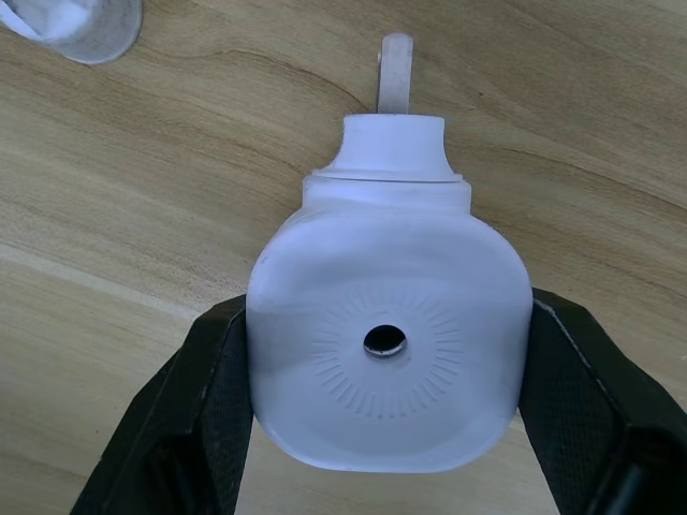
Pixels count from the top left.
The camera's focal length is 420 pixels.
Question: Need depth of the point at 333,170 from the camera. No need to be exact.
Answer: Close to 3 inches.

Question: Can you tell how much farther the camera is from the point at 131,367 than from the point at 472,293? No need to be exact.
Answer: Close to 2 inches.

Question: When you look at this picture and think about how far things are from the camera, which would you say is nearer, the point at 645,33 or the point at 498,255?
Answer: The point at 498,255 is closer to the camera.

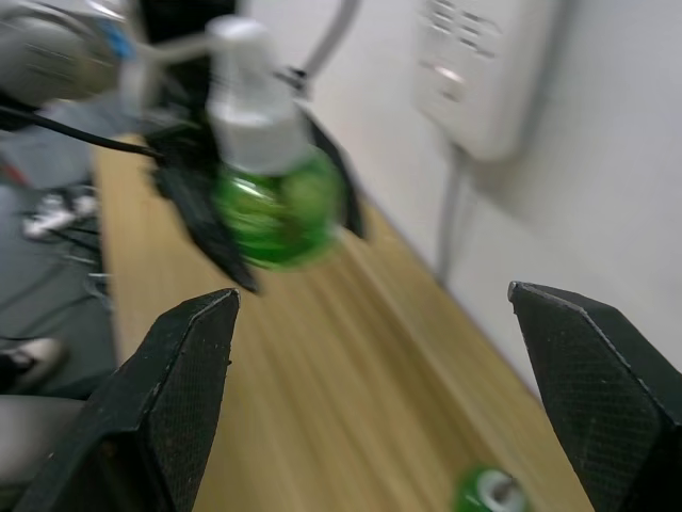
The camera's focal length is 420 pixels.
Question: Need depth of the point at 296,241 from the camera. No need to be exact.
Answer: Close to 6 inches.

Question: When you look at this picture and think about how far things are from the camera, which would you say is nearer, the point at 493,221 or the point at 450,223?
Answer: The point at 493,221 is closer to the camera.

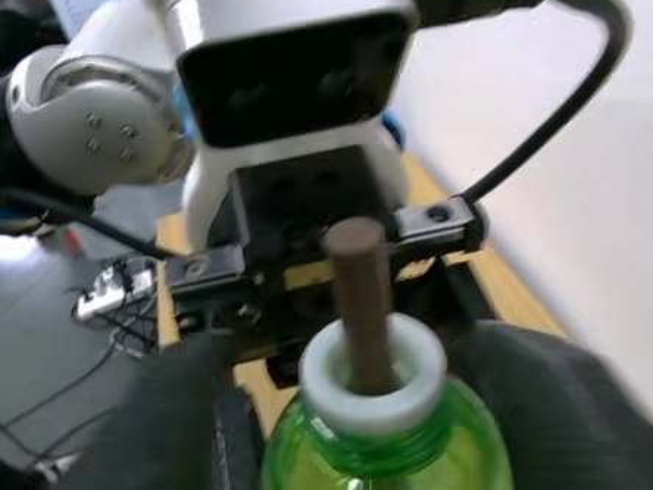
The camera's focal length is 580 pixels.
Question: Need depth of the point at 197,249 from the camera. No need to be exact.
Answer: Close to 6 inches.

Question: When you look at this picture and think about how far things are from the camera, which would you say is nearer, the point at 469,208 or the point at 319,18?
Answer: The point at 319,18 is closer to the camera.

